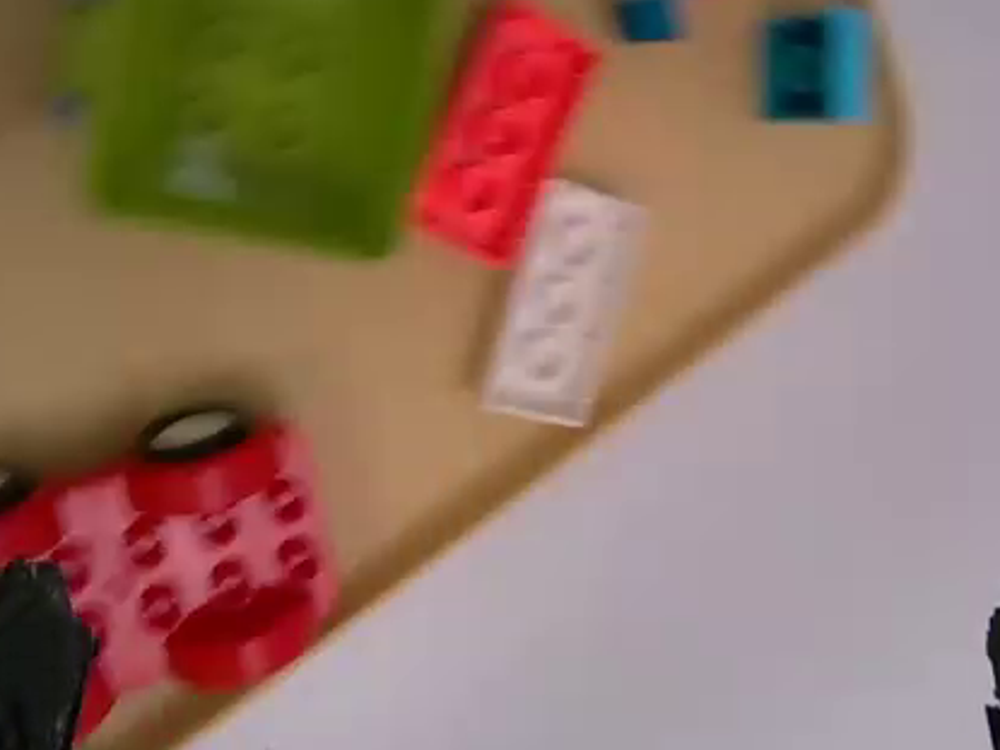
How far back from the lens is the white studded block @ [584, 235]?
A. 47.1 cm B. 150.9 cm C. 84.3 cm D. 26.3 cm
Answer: D. 26.3 cm
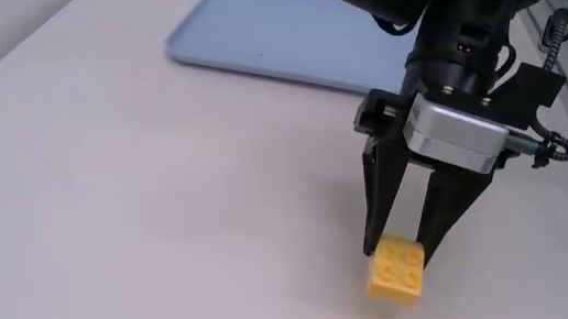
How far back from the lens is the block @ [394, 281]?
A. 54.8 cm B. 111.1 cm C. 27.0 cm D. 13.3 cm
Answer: C. 27.0 cm
